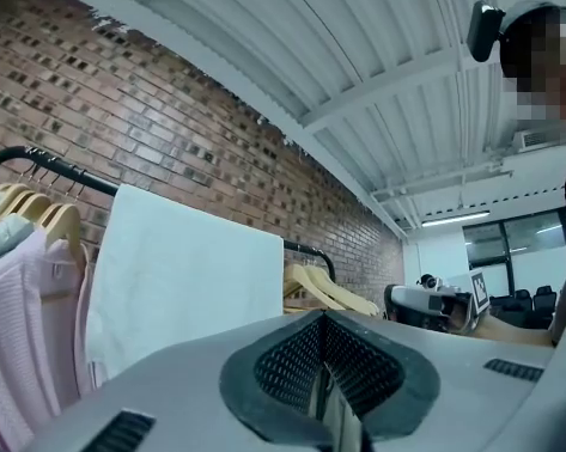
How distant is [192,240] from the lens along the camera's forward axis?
0.366 m

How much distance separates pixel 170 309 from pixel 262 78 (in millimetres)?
1684

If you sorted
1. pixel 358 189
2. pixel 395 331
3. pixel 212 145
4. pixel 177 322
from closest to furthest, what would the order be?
pixel 395 331 → pixel 177 322 → pixel 212 145 → pixel 358 189

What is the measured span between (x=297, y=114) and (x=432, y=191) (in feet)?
7.011

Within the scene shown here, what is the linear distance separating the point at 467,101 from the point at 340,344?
2146mm

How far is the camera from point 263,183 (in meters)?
1.078

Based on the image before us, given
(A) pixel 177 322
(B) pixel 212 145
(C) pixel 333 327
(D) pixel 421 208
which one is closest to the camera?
(C) pixel 333 327

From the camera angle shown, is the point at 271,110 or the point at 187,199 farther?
the point at 271,110

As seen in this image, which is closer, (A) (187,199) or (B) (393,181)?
(A) (187,199)

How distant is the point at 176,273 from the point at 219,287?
0.096 m

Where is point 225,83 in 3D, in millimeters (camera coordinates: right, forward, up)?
(-393, 960, 879)

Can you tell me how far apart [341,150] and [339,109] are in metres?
0.723

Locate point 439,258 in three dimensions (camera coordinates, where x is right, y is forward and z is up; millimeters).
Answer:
(3025, 2697, -677)

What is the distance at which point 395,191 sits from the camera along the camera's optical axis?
7.087 feet

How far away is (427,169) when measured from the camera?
1894 mm

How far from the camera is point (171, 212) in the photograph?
34.6cm

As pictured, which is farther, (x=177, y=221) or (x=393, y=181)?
(x=393, y=181)

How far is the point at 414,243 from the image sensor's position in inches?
121.53

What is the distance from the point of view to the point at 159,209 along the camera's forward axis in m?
0.330

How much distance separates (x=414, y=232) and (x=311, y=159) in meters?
3.058

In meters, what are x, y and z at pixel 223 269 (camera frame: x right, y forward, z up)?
(-0.134, 0.400, -0.096)

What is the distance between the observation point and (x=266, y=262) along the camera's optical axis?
482mm

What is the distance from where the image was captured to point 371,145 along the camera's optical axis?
178.3cm
